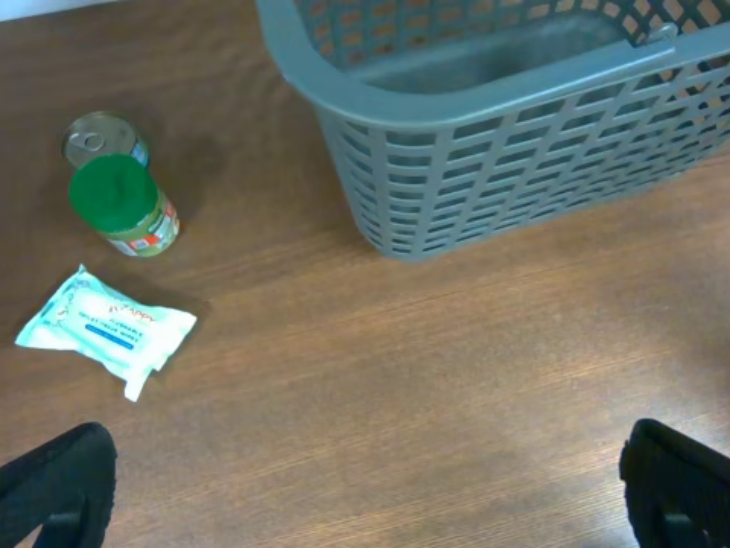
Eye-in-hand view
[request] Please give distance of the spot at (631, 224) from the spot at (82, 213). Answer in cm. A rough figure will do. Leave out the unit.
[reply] 51
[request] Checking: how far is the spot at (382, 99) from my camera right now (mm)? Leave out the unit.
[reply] 215
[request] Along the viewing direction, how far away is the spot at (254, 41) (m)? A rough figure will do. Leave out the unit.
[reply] 0.60
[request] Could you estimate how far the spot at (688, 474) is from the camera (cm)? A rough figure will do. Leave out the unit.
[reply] 7
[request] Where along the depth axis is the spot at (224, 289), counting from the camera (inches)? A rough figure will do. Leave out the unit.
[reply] 19
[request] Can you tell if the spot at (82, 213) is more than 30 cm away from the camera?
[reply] yes
